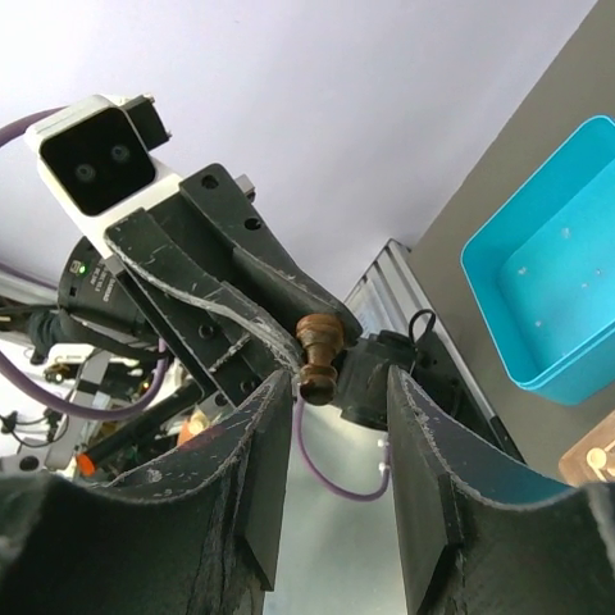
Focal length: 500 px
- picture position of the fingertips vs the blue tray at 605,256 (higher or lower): Lower
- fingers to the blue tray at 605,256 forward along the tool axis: 9.3 in
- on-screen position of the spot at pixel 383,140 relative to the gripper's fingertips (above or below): Above
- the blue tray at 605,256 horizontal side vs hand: Right
